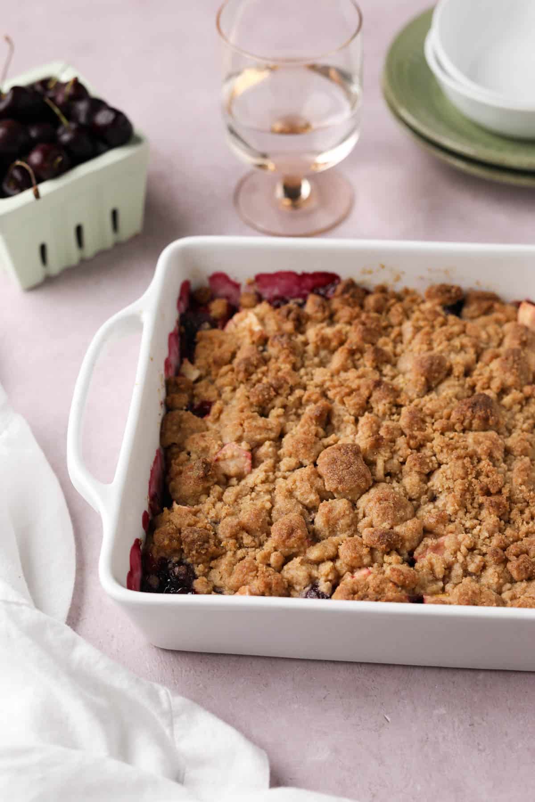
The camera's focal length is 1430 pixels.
In camera coordinates, the glass foot has a depth of 33.8 in.
Of the point at (156, 239) and the baking dish handle, the camera is farther from the point at (156, 239).
Relative to the camera, the point at (329, 87) sits at a depth of 32.2 in.
